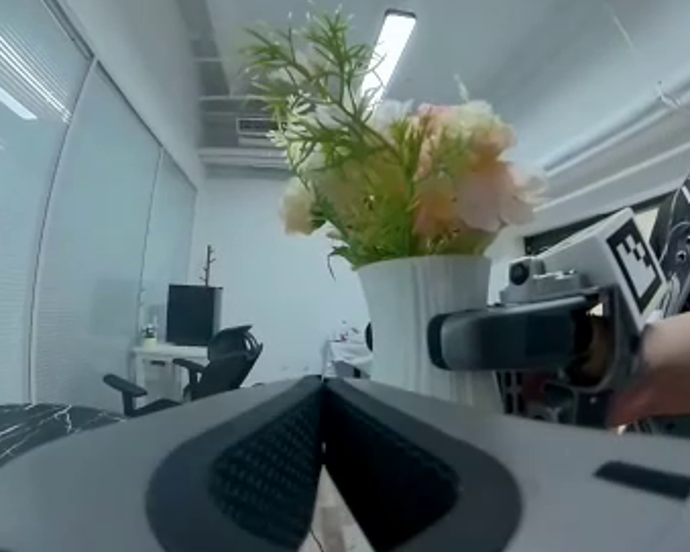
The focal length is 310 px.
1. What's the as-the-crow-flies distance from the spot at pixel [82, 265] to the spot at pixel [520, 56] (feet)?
12.6
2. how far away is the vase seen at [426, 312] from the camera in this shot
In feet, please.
0.5
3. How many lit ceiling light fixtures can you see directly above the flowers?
Just one
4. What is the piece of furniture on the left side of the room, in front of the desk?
It is a black office chair with armrests.
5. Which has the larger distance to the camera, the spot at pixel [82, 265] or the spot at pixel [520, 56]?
spot at pixel [520, 56]
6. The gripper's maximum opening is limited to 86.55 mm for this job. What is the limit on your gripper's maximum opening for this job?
86.55 mm
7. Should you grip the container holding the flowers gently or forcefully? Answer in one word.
Gently
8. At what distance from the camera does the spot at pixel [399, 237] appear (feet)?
0.5
